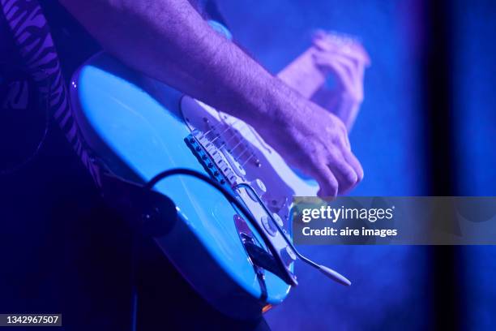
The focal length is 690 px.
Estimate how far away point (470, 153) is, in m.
0.975
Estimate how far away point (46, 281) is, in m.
0.789
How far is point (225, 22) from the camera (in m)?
0.874
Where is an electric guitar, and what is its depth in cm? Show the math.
Location: (203, 211)
Edges: (91, 60), (290, 286)
Apparent size = sqrt((290 - 91)**2 + (286 - 60)**2) = 301 px
Physical size ~ 32.0 cm
Depth = focal length * physical size / apparent size = 690 * 32.0 / 301 = 73.4 cm
